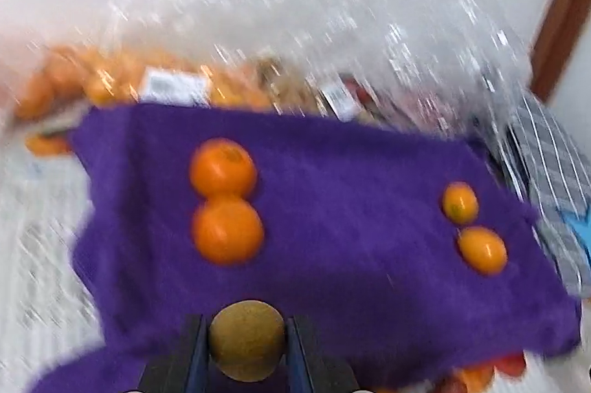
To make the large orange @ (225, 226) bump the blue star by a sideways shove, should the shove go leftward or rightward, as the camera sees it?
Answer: Rightward.
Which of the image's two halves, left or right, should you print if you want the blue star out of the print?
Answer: Left.
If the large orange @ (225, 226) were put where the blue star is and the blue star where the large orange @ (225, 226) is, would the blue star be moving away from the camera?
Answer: No.
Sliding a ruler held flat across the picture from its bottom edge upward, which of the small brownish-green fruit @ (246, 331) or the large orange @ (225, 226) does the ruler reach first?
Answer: The small brownish-green fruit.
